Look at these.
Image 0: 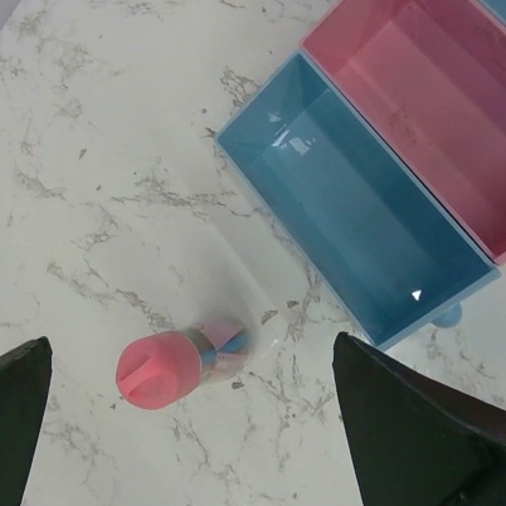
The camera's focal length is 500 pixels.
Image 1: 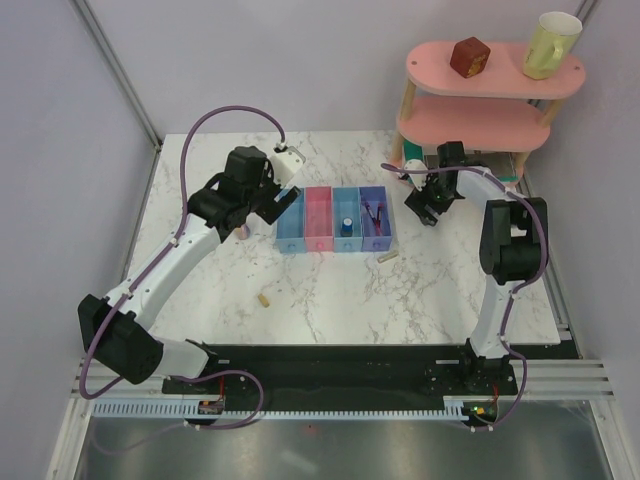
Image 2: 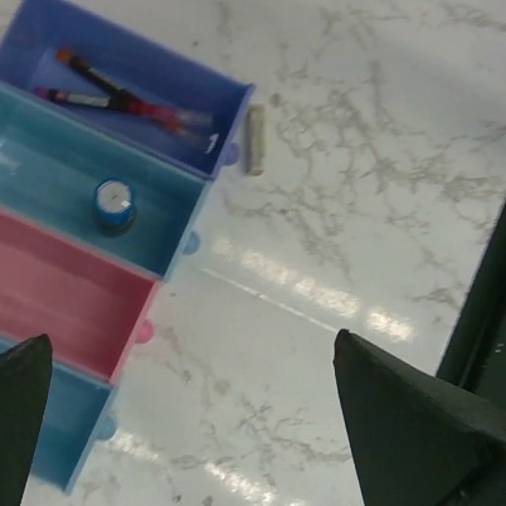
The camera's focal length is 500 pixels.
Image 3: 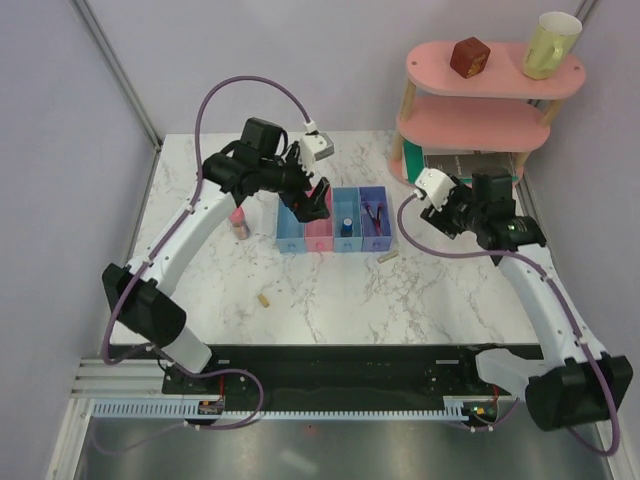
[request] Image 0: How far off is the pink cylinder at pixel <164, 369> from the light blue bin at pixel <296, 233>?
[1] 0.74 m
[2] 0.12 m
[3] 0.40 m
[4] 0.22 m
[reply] [2] 0.12 m
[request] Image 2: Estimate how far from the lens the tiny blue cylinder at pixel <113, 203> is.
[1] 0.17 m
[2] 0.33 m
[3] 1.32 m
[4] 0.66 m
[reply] [2] 0.33 m
